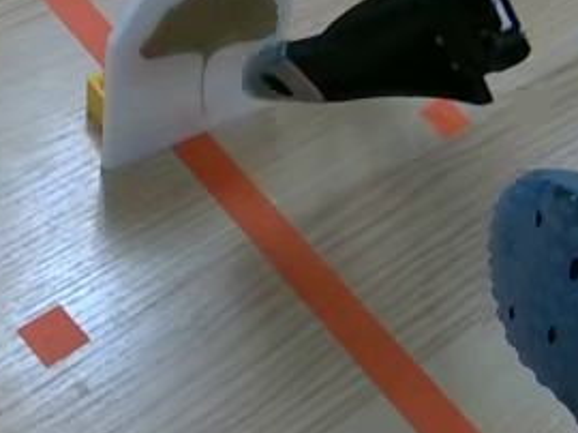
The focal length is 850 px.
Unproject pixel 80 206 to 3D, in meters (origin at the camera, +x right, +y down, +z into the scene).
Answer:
(-0.089, -0.004, 0.350)

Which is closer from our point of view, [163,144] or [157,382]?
[157,382]

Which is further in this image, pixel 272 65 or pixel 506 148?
pixel 506 148

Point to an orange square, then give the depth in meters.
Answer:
[54,335], 0.316 meters

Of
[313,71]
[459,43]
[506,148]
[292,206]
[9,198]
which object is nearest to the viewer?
[459,43]

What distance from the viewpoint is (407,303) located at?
0.359m

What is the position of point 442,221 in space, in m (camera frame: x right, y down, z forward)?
(0.066, 0.002, 0.387)

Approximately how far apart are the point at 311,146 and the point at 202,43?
0.084 m

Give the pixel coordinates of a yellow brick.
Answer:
(95,101)

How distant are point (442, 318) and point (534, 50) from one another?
0.594ft

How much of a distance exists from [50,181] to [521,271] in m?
0.272

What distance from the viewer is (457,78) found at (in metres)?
0.293

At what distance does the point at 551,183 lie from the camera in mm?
111

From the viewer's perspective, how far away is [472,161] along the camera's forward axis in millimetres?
411

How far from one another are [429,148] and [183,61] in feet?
0.439

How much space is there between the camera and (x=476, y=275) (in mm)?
374

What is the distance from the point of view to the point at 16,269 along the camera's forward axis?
0.327 m

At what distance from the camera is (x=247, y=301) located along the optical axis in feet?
1.123

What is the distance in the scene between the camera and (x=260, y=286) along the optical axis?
348 mm
